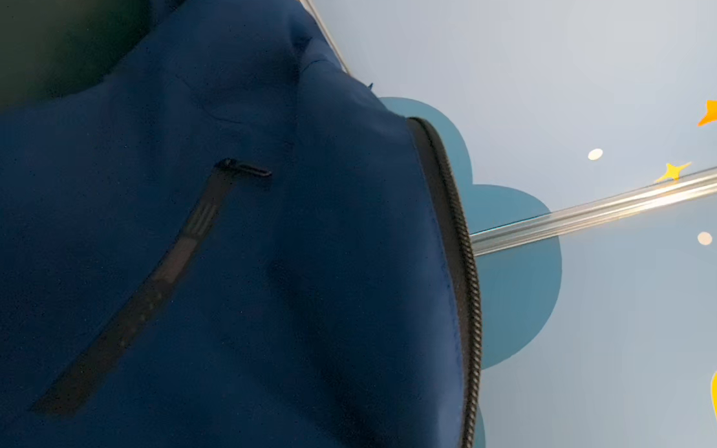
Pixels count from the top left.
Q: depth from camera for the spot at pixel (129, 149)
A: approx. 0.296 m
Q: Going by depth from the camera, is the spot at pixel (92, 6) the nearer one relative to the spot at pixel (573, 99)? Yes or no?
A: yes
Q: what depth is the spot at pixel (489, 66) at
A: approx. 0.560 m
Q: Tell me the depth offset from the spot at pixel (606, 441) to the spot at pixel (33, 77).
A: approx. -0.305 m
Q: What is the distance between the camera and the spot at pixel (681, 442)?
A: approx. 0.558 m
